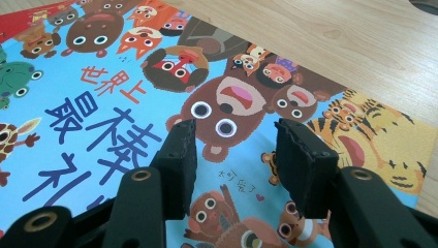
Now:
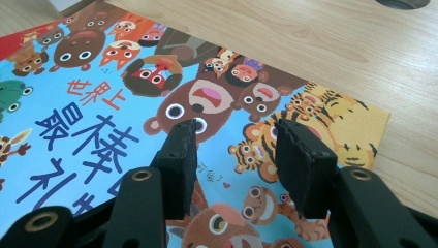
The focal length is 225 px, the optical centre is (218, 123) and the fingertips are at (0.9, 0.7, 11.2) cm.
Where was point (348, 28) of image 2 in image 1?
[383, 32]
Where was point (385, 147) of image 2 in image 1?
[434, 167]
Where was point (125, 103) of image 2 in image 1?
[145, 97]
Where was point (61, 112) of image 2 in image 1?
[74, 101]
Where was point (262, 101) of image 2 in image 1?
[297, 106]
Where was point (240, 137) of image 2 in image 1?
[274, 145]
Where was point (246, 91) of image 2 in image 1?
[279, 93]
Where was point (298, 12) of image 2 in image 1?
[328, 11]
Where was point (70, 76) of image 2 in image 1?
[85, 62]
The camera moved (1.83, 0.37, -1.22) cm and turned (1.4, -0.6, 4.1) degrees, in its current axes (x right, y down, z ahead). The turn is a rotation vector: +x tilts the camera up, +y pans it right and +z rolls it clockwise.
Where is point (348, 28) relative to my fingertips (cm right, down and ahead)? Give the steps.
Match in image 1: (383, 32)
Lens distortion: small
With the camera's turn undone = (383, 32) rotated by (-1.4, 0.6, -4.1) degrees = (378, 26)
Parallax in x = 378 - 348 = 30 px
Pixels from centre = 378 - 218 = 160 px
Depth = (focal length * move right - pixels from centre * move ahead) / parallax = (225 * 1.83 - 160 * (-1.22)) / 30 = (411.75 - (-195.2)) / 30 = 606.95 / 30 = 20.2 cm
Right of the camera = (x - centre x) * depth / focal length = (348 - 218) * 20.2 / 225 = 11.7 cm
Down from the camera = (y - centre y) * depth / focal length = (28 - 123) * 20.2 / 225 = -8.5 cm
Offset = (right, down, depth) - fingertips = (11.7, -8.5, 20.2) - (0.9, 0.7, 11.2) = (10.8, -9.2, 9.0) cm
Is that point where the fingertips would close? no
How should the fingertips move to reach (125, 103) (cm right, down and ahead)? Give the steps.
Match in image 1: (145, 97)
Lens distortion: small
With the camera's turn undone = (145, 97) rotated by (-1.4, 0.6, -4.1) degrees = (146, 108)
Parallax in x = 146 - 125 = 21 px
Pixels from centre = 146 - 218 = -72 px
Depth = (focal length * move right - pixels from centre * move ahead) / parallax = (225 * 1.83 - (-72) * (-1.22)) / 21 = (411.75 - 87.84) / 21 = 323.91 / 21 = 15.4 cm
Right of the camera = (x - centre x) * depth / focal length = (125 - 218) * 15.4 / 225 = -6.4 cm
Down from the camera = (y - centre y) * depth / focal length = (103 - 123) * 15.4 / 225 = -1.4 cm
Offset = (right, down, depth) - fingertips = (-6.4, -1.4, 15.4) - (0.9, 0.7, 11.2) = (-7.3, -2.1, 4.2) cm
Is that point where the fingertips would close? no
